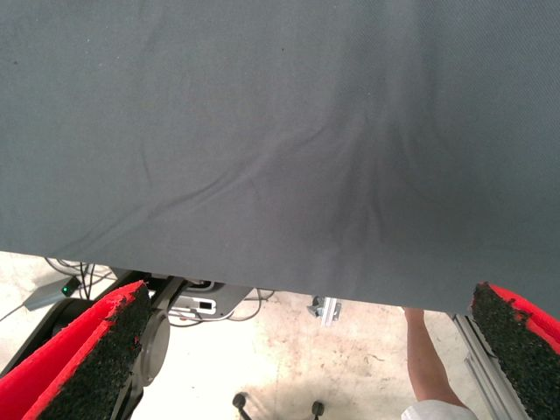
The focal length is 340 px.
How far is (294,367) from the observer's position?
1723 millimetres

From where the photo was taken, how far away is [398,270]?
262 millimetres

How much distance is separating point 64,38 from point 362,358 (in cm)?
174.7

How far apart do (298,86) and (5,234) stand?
0.830ft

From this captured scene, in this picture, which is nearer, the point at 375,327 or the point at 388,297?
the point at 388,297

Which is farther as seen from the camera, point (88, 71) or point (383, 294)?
point (383, 294)

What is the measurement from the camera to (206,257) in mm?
267

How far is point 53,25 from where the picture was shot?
0.631ft

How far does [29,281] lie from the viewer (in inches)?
57.59

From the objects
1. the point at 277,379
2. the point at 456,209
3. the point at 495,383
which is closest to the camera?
the point at 456,209

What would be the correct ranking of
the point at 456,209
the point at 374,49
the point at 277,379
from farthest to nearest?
the point at 277,379
the point at 456,209
the point at 374,49

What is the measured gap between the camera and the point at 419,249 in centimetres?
25.1

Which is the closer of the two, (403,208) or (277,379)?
(403,208)

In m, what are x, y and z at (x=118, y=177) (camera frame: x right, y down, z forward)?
(-0.116, -0.028, 0.236)

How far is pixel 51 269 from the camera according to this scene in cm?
142.9

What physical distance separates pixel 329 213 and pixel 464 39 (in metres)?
0.130

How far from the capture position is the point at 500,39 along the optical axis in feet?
0.601

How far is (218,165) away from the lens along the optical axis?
229mm

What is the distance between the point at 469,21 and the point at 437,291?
0.622 feet

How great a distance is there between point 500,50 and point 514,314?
17.0 centimetres

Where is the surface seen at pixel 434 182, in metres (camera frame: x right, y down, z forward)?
(0.101, -0.023, 0.225)

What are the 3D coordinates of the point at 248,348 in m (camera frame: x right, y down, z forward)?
(-0.174, 0.657, 1.670)

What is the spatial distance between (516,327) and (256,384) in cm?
194.5
